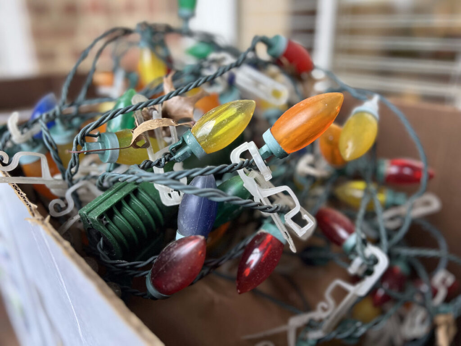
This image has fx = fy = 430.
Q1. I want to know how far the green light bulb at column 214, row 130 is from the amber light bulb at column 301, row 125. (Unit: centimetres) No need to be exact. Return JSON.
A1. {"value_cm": 4}

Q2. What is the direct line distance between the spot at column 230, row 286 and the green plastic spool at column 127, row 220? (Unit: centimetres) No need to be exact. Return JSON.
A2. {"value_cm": 11}

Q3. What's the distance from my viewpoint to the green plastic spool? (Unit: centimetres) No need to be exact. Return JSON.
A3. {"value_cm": 23}

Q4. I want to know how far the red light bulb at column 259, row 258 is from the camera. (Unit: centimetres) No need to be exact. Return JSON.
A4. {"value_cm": 24}

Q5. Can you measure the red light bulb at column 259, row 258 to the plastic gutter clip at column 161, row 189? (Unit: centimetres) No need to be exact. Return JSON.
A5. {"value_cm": 7}

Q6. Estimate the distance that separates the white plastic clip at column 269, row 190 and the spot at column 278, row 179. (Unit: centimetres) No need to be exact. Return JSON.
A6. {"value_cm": 9}

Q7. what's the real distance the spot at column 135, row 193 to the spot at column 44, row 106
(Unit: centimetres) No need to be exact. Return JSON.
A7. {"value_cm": 12}

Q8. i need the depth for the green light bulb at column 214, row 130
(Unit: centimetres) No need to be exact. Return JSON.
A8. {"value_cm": 22}

